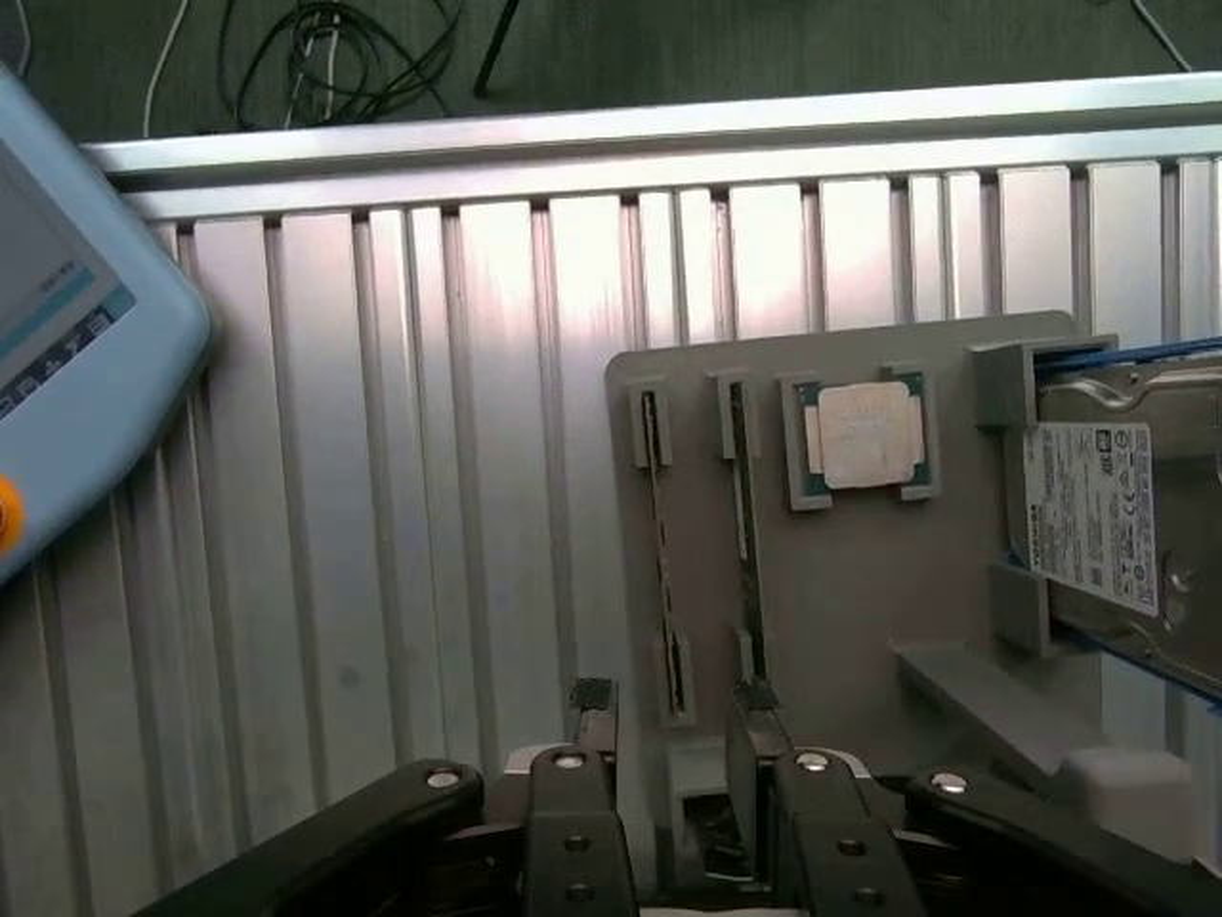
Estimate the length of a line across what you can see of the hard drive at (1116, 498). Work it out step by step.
Physical size ≈ 10.3 cm
Edges: (1116, 352), (1116, 650)
Size in pixels = 650 − 352 = 298 px
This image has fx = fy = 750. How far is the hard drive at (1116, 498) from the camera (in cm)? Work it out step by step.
Distance = focal length × physical size / size in pixels = 750 × 10.3 / 298 = 25.9 cm
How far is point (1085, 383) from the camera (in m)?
0.266
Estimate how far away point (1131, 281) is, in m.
0.331
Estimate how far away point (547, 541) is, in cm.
34.0
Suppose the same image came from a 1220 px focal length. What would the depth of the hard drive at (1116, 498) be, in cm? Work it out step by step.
Distance = focal length × physical size / size in pixels = 1220 × 10.3 / 298 = 42.2 cm
